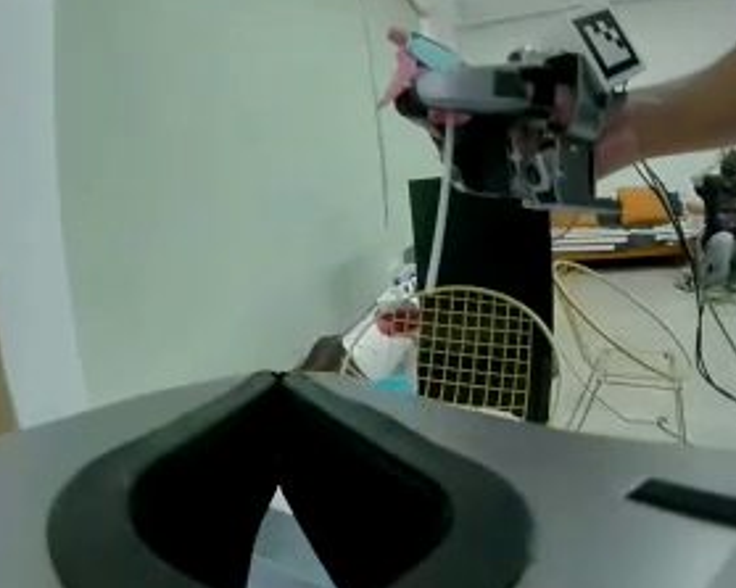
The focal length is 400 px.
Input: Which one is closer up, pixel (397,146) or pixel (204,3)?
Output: pixel (204,3)
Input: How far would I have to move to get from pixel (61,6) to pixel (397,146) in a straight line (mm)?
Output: 2020 millimetres
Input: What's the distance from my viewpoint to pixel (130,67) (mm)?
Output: 604 millimetres
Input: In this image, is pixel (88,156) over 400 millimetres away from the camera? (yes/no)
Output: yes
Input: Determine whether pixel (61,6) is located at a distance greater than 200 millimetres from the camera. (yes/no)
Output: yes
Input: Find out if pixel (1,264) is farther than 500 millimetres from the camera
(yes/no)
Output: no
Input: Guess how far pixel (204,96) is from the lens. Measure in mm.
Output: 811 millimetres
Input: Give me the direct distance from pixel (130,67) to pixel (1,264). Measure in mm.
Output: 537 millimetres
